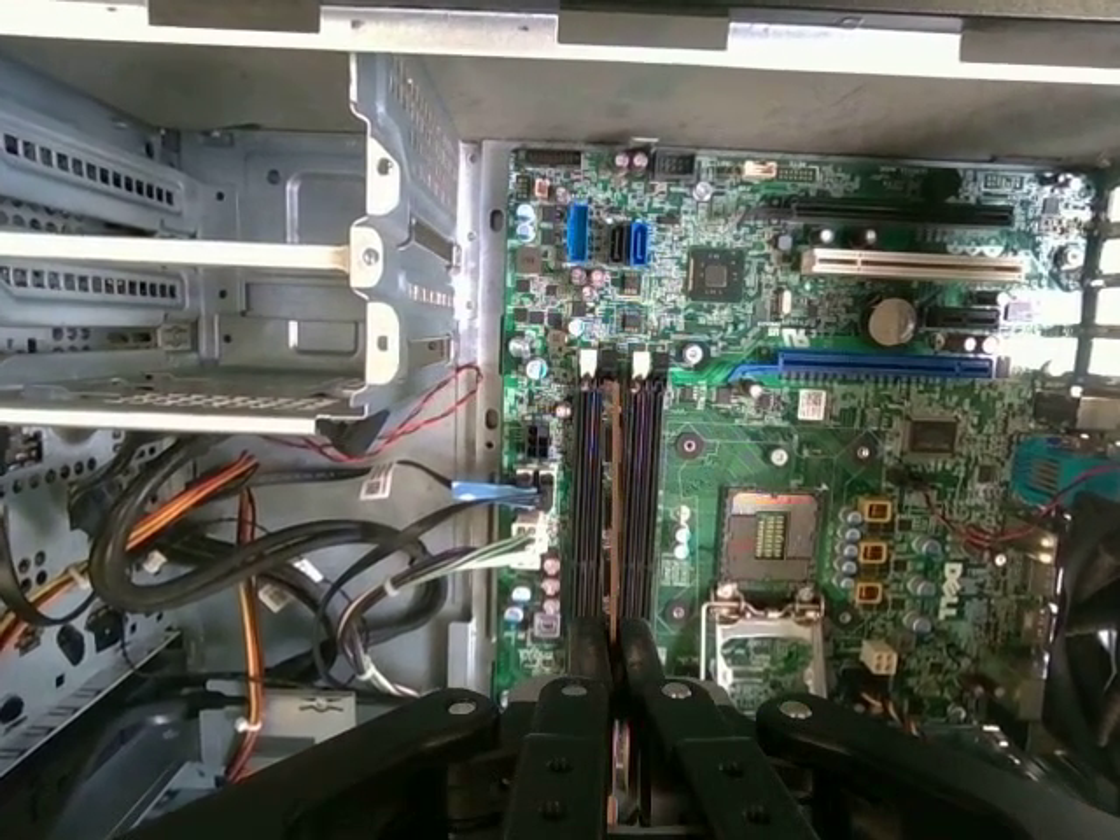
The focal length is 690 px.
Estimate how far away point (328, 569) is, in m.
0.306
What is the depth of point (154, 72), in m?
0.199
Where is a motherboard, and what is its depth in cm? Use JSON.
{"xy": [776, 359], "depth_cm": 28.9}
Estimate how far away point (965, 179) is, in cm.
27.9
